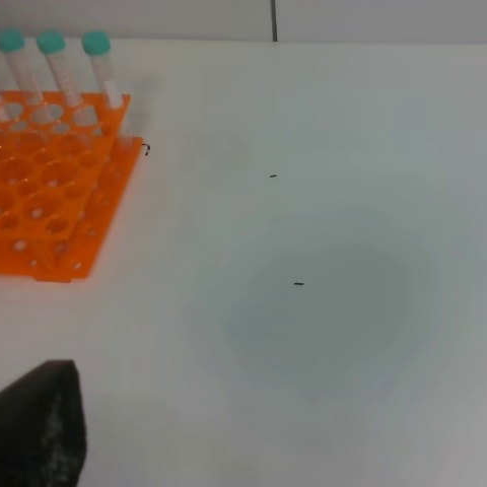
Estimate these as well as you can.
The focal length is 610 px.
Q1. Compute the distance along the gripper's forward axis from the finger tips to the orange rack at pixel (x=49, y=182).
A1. Close to 386 mm.

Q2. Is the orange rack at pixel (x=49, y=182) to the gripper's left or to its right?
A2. It's left for the orange rack at pixel (x=49, y=182).

